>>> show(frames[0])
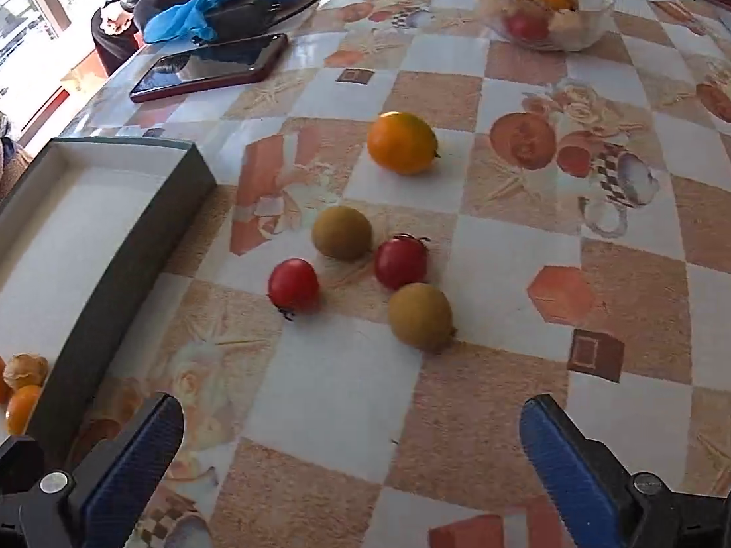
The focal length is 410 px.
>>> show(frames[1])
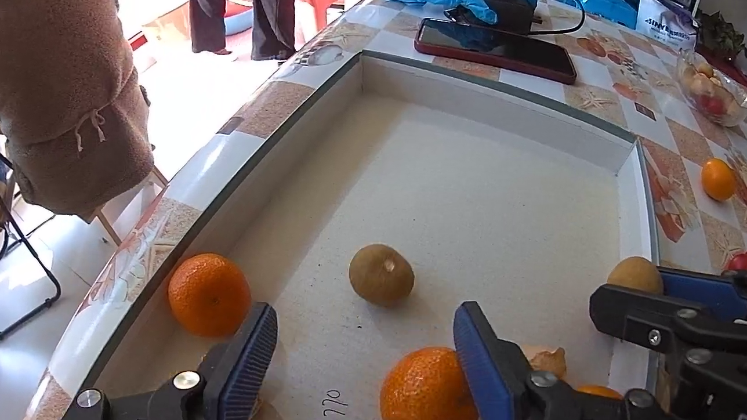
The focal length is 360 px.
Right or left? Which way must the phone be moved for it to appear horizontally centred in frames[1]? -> left
